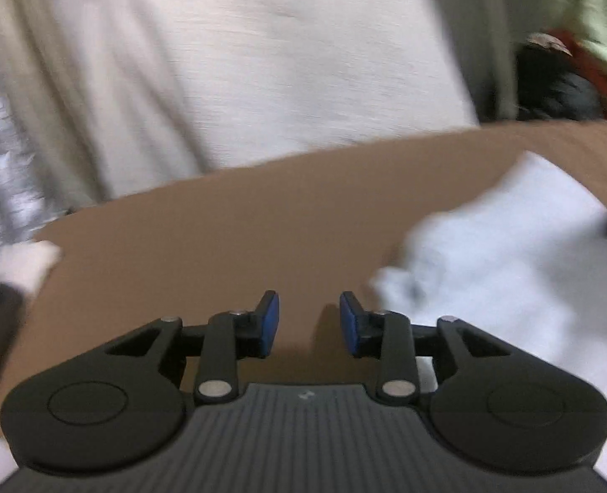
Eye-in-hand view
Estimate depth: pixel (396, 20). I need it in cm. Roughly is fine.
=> Somewhere near 36 centimetres.
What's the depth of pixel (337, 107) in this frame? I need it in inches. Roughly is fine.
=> Around 18 inches.
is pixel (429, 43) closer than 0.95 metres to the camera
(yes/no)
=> yes
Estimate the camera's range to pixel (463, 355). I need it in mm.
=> It's 73 millimetres away.
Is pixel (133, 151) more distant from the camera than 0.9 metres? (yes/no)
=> no
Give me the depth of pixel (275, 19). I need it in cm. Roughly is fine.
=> The depth is 40 centimetres.
